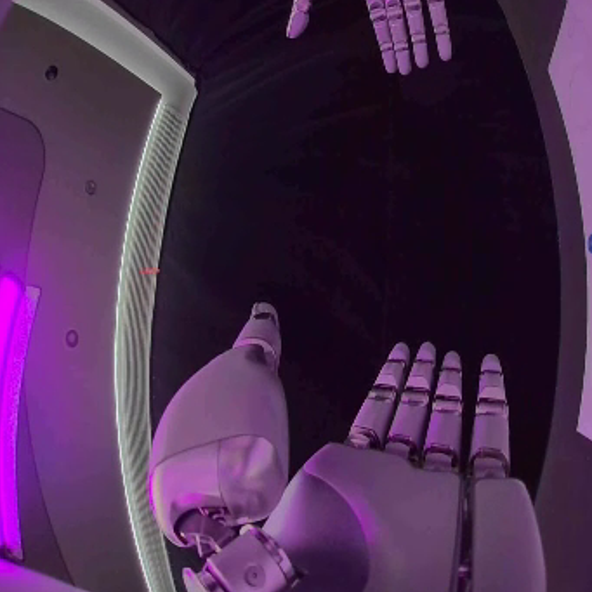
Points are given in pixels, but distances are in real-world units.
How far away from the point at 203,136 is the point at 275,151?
2.077ft

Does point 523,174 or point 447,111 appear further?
point 447,111

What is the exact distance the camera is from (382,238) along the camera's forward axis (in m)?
0.634

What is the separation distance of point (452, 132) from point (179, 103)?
165.6 cm

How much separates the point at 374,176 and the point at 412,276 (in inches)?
10.82

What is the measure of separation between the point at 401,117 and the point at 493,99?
0.983 ft

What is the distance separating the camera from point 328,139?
29.93 inches

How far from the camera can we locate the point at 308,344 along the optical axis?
67.8 centimetres

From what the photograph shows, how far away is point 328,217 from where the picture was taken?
0.738 meters

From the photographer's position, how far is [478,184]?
0.482 metres

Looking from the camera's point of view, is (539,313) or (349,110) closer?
(539,313)

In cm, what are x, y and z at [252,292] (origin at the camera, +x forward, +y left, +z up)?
(91.2, 16.8, 1.2)

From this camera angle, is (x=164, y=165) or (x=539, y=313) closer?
(x=539, y=313)

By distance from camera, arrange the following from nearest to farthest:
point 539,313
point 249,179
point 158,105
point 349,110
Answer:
1. point 539,313
2. point 349,110
3. point 249,179
4. point 158,105

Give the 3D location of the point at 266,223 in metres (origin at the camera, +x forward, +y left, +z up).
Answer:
(0.896, 0.116, 0.223)

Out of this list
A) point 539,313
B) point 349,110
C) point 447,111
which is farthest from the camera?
point 349,110

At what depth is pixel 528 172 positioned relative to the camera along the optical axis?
397 mm

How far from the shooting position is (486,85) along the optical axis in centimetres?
45.7

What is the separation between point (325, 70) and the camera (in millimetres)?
789

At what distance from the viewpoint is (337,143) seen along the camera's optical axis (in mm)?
740

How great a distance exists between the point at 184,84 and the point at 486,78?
1.796 m

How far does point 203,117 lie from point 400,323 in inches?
56.82

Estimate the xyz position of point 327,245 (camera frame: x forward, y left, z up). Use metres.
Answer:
(0.734, -0.097, 0.128)
